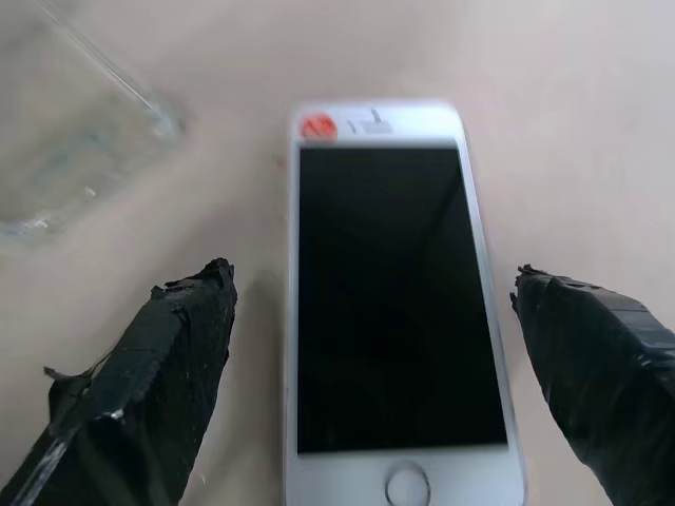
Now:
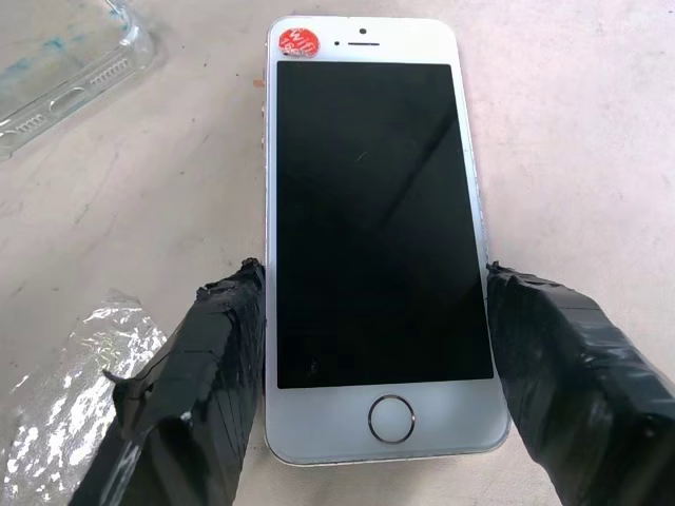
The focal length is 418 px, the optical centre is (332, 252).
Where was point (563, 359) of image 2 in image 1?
on the gripper
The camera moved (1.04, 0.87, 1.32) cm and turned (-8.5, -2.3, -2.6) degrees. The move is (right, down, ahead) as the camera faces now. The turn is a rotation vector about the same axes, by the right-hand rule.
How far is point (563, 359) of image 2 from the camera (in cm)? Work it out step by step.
In image 1: it moves with the camera, so can't triangulate
Depth by eye: about 6.5 cm
